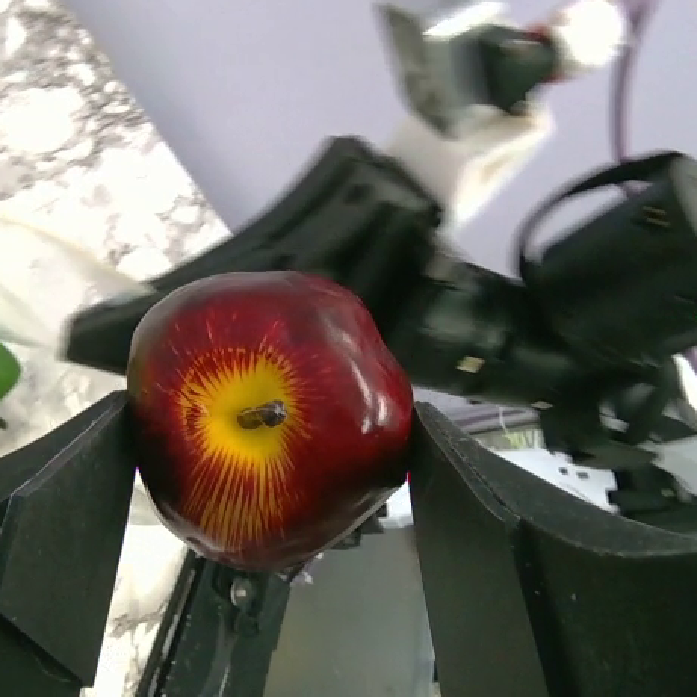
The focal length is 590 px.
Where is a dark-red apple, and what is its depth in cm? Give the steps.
Pixel: (271, 398)
Edge pixels: (265, 273), (276, 569)
Size in pixels = sqrt((276 - 265)**2 + (569 - 273)**2) = 296 px
Actual size ~ 6.2 cm
Distance = focal length * actual size / size in pixels = 590 * 6.2 / 296 = 12.4 cm
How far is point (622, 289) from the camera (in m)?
0.20
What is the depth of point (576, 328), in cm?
21.8
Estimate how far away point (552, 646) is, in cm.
6.3
